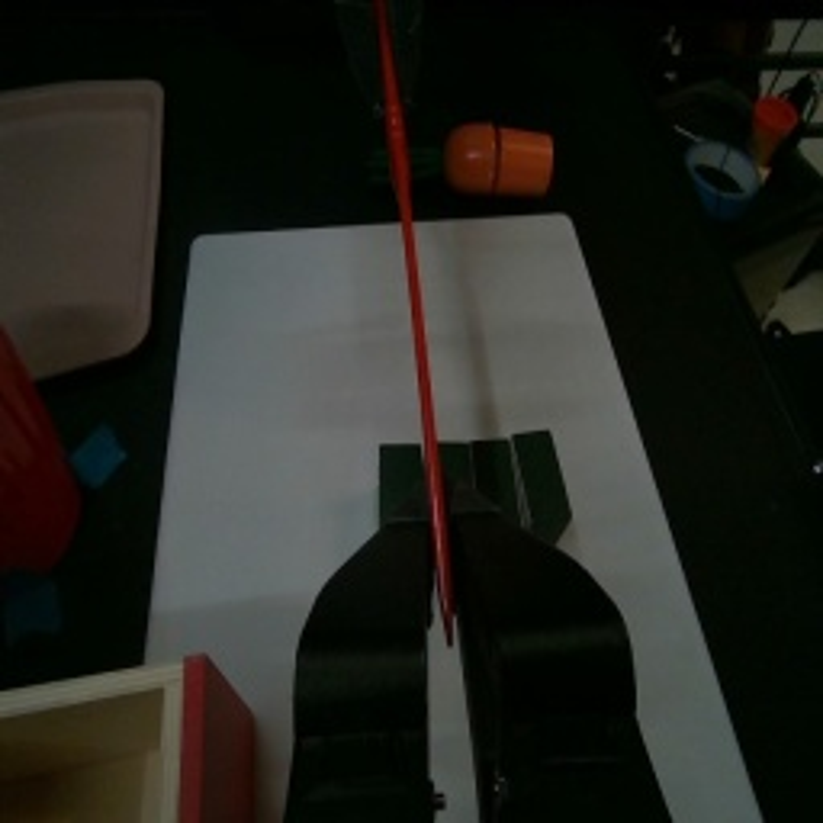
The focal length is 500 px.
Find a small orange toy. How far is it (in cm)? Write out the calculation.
Pixel: (499, 152)
Edges: (445, 159), (551, 159)
Apparent size = 551 - 445 = 106 px
Physical size ≈ 7.5 cm
Depth = focal length · physical size / apparent size = 500 · 7.5 / 106 = 35.4 cm
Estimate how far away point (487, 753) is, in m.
0.099
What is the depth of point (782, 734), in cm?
24.1
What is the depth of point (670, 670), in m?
0.249
